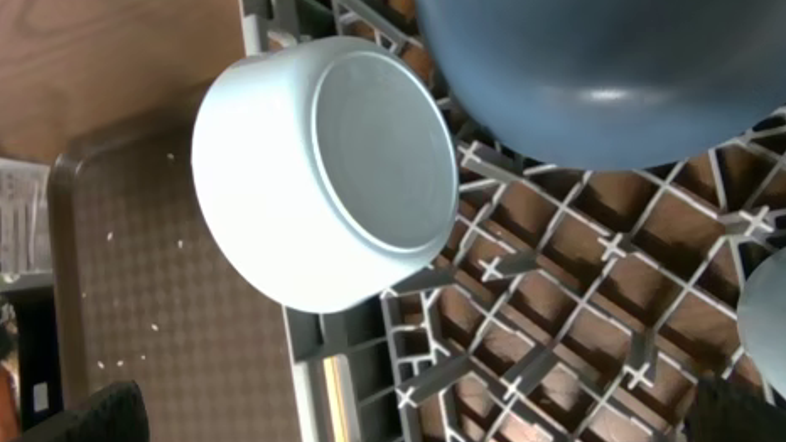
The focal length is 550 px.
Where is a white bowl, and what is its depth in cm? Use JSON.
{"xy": [324, 174], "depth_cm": 18.3}
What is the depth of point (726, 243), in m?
0.279
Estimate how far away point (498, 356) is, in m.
0.333
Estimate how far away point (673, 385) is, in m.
0.296
